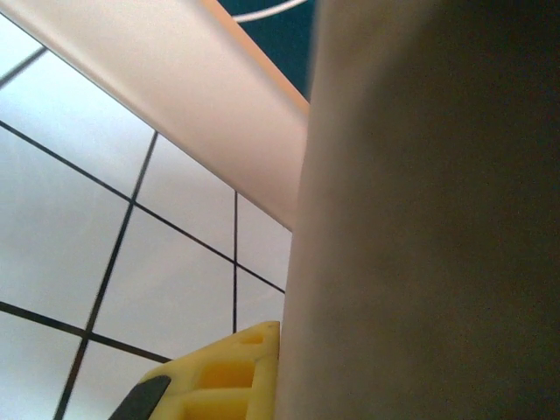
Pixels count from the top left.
What's the distance to the spot at pixel (93, 386) from the camera position in cm? Leave out the unit.
16.0

Hey, which is nearer the camera, the spot at pixel (174, 115) or the spot at pixel (290, 188)?
spot at pixel (174, 115)

which of the spot at pixel (261, 363) and the spot at pixel (176, 227) does the camera see from farther away
spot at pixel (176, 227)

What's the range from the camera to the spot at pixel (192, 266) in cm? Leave out the unit.
25.6

distance camera the spot at pixel (199, 403)
(in cm) Leave out the unit.
6.0

